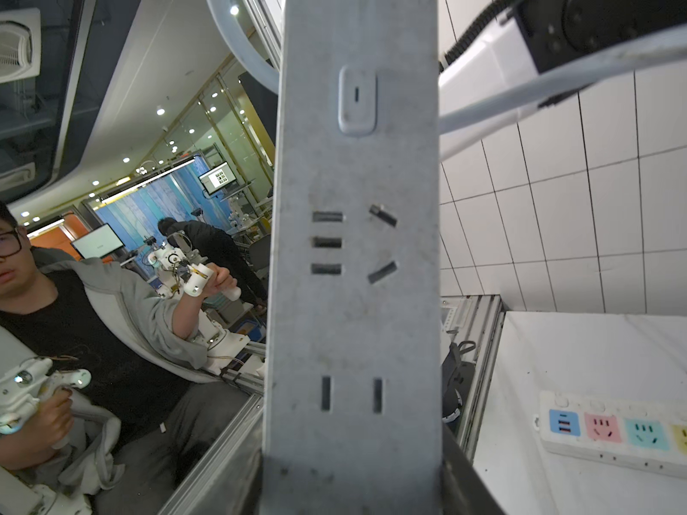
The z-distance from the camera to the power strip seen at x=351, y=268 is 7.6 centimetres.
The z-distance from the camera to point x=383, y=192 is 7.7 centimetres.
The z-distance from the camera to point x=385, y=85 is 7.9 centimetres.
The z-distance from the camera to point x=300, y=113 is 7.9 centimetres.
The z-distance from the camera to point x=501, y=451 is 44.2 centimetres.
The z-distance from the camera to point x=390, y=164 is 7.8 centimetres.
